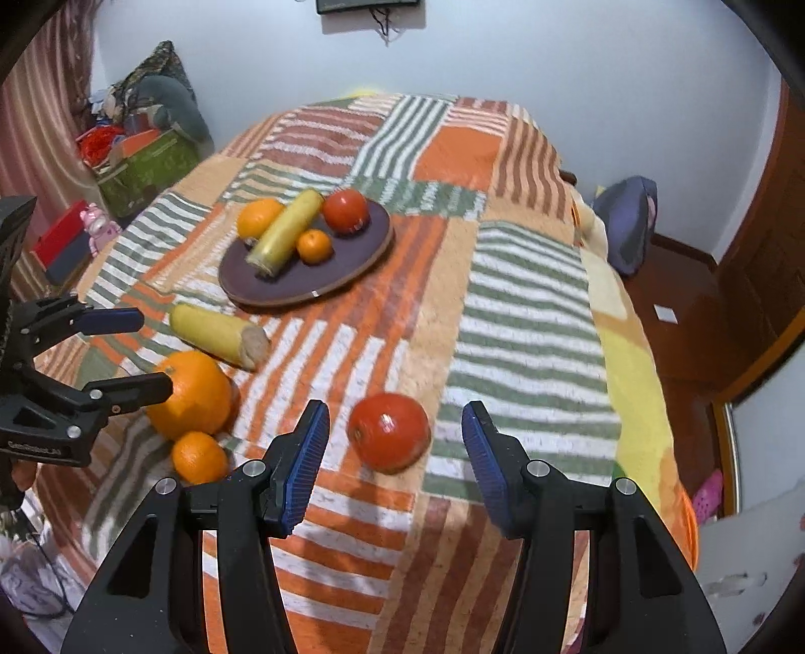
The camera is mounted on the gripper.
In reality, the loose tomato is 43 millimeters wide.
Of the striped patchwork blanket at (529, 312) and the loose tomato, the more remote from the camera is the striped patchwork blanket.
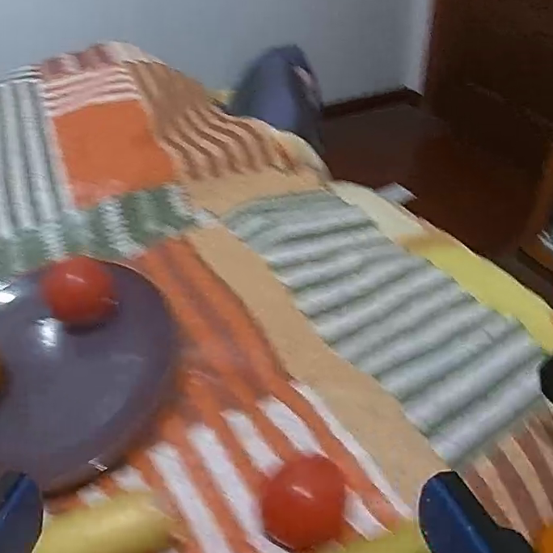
In reality, the tomato is 49 millimeters wide.
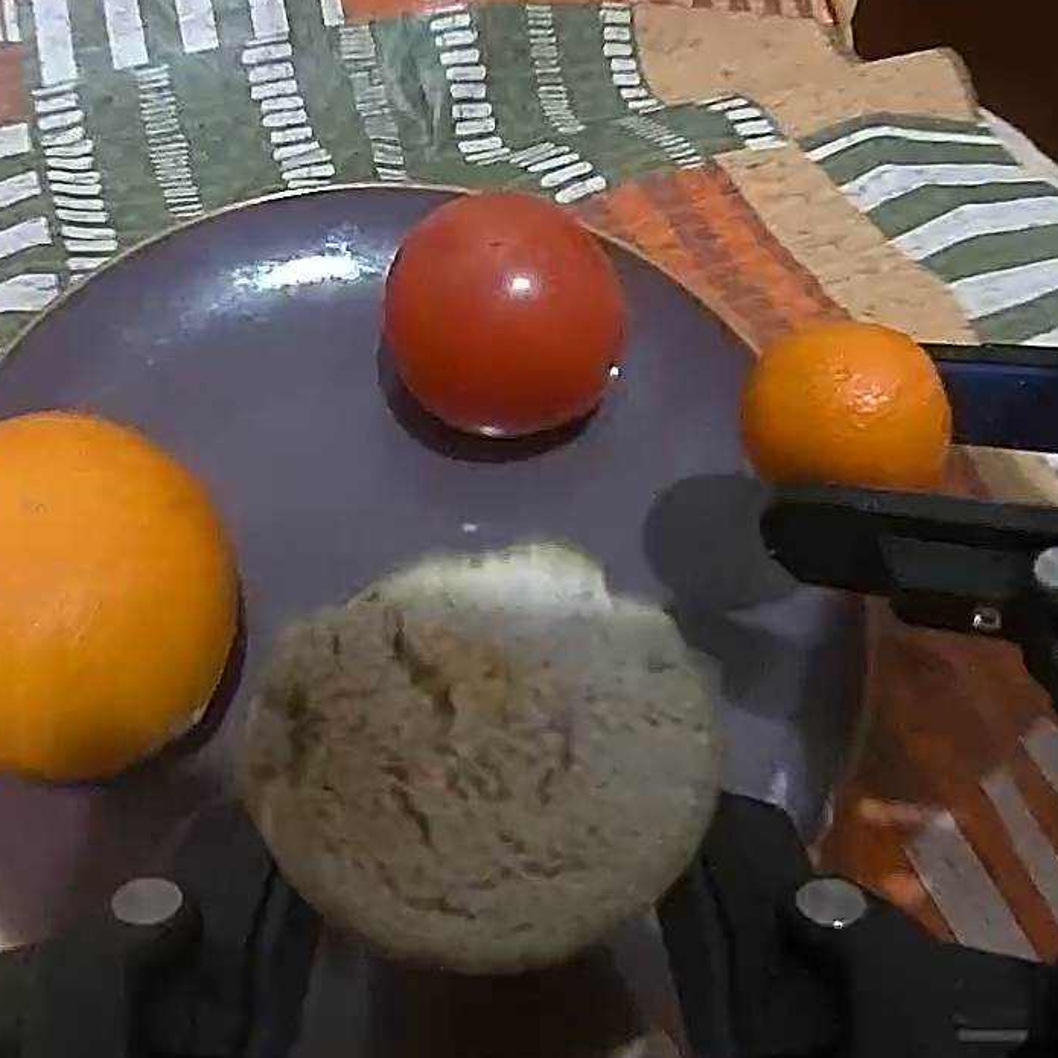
In reality, the red tomato is 48 millimeters wide.
